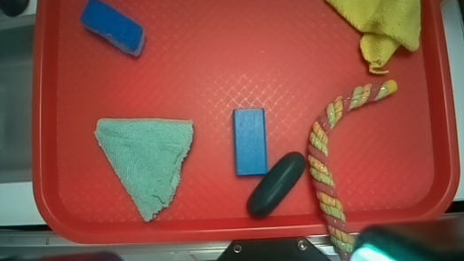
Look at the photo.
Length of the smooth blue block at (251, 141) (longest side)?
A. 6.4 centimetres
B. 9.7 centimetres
A
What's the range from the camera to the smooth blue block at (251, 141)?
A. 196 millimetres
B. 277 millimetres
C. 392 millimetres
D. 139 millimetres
B
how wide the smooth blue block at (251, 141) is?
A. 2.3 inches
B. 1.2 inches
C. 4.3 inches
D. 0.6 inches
B
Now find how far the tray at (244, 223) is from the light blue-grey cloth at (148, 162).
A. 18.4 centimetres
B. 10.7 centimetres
B
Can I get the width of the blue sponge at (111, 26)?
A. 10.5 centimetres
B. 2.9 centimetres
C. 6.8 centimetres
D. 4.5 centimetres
B
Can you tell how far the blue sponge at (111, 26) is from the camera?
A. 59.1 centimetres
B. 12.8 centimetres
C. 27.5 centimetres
C
